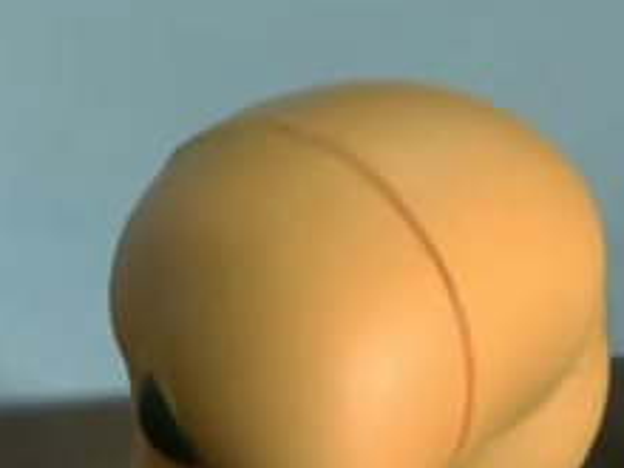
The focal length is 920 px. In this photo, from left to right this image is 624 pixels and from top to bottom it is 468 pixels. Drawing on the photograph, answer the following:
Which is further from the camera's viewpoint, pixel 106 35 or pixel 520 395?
pixel 106 35

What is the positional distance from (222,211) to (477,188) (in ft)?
0.082

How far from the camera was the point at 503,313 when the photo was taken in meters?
0.086

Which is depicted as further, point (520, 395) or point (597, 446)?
point (597, 446)

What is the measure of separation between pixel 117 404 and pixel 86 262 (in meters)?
0.133

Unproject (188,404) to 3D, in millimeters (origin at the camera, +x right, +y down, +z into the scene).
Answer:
(-11, 15, 83)

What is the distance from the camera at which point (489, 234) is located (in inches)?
3.45

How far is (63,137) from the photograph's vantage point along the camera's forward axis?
1.330 feet

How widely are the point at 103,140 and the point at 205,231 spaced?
345mm

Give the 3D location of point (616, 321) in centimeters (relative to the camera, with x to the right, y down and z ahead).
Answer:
(26.0, 7.4, 79.1)

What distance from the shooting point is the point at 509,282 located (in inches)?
3.45

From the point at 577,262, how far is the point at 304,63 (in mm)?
354

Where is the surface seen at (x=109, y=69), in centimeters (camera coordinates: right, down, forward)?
(-8.7, -7.1, 39.2)

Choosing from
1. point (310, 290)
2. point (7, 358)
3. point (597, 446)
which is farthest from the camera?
point (597, 446)

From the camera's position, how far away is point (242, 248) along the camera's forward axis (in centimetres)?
8.2

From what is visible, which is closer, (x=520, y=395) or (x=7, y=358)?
(x=520, y=395)

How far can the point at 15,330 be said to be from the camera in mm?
477

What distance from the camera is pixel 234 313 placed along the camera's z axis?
81 mm

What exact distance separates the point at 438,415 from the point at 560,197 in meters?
0.029

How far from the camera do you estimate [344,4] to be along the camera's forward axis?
42.4 centimetres

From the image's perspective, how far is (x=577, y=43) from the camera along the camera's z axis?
0.520 meters

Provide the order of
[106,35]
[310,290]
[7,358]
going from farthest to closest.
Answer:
[7,358] > [106,35] > [310,290]

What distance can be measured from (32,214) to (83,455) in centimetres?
16.9
